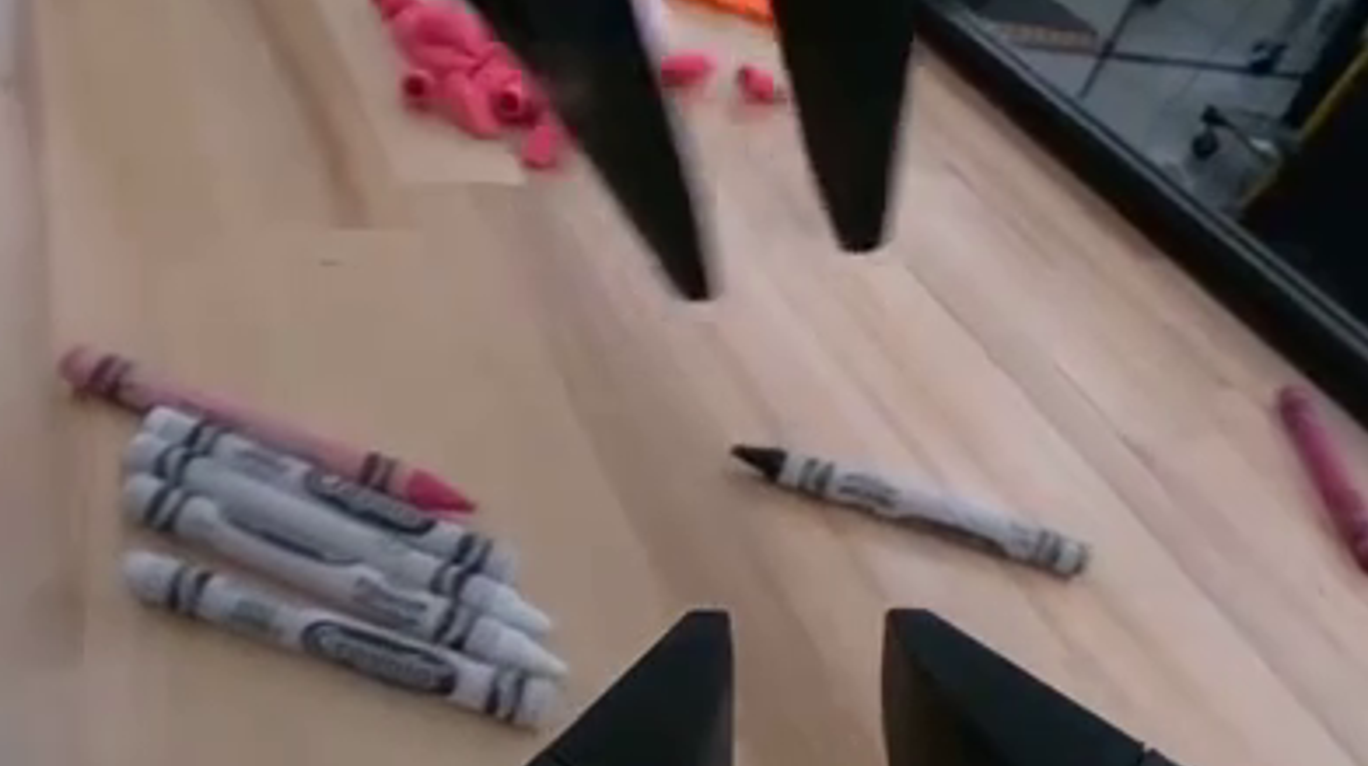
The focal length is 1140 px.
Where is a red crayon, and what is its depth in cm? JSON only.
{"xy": [1320, 452], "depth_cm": 35.4}
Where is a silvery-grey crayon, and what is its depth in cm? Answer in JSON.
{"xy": [169, 585], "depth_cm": 20.3}
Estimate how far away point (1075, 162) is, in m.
0.487
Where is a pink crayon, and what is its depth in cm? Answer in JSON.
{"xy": [106, 376], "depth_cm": 23.9}
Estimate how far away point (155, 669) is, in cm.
19.5
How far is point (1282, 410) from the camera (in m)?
0.376
